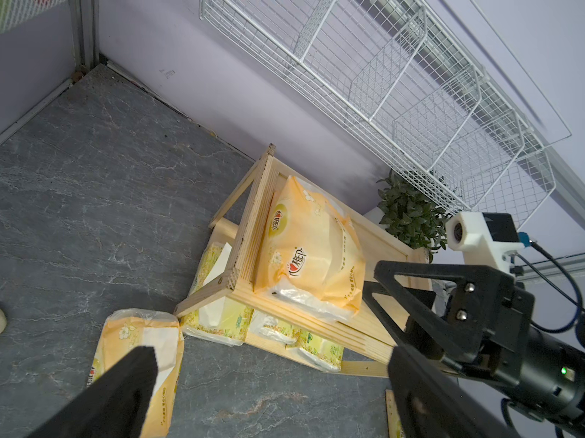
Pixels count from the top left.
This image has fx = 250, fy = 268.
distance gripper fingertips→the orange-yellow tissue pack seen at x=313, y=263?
13.9 centimetres
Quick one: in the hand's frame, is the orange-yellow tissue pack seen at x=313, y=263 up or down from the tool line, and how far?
down: 4.9 centimetres
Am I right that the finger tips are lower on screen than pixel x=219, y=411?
no
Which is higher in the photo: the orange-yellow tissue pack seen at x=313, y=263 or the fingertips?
the orange-yellow tissue pack seen at x=313, y=263
